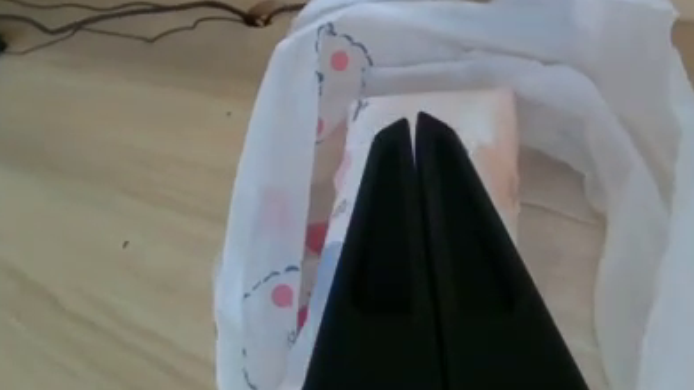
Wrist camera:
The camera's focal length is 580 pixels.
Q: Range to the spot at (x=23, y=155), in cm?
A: 58.5cm or so.
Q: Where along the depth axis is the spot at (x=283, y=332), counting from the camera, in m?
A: About 0.293m.
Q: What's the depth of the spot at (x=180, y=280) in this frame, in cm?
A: The spot at (x=180, y=280) sits about 42.7cm away.
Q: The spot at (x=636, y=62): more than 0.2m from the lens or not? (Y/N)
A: Y
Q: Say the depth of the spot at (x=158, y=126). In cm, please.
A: Roughly 56.5cm.
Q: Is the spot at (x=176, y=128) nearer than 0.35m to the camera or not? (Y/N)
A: N
